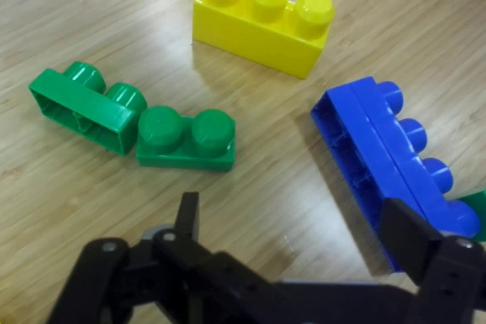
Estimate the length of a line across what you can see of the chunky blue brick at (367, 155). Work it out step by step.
Actual size ≈ 3.2 cm
Opposite edges: (341, 171), (384, 146)
Size in pixels = √((384 − 341)² + (171 − 146)²) = 50 px
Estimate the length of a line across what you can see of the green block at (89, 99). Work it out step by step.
Actual size ≈ 4.0 cm
Opposite edges: (73, 131), (101, 77)
Size in pixels = √((101 − 73)² + (131 − 77)²) = 61 px
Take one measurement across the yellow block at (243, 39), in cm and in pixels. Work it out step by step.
Actual size ≈ 9.7 cm
Opposite edges: (194, 39), (326, 39)
Size in pixels = 326 − 194 = 132 px
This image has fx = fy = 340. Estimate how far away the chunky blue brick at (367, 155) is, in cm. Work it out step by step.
Depth = focal length × actual size ÷ size in pixels = 340 × 3.2 ÷ 50 = 21.8 cm
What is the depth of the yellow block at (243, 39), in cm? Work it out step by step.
Depth = focal length × actual size ÷ size in pixels = 340 × 9.7 ÷ 132 = 25.0 cm
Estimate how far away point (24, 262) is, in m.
0.196
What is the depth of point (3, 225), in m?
0.201
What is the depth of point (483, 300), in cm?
11.4
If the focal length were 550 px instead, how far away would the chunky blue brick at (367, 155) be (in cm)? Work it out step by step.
Depth = focal length × actual size ÷ size in pixels = 550 × 3.2 ÷ 50 = 35.2 cm
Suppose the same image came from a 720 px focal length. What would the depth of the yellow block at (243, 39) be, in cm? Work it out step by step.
Depth = focal length × actual size ÷ size in pixels = 720 × 9.7 ÷ 132 = 52.9 cm
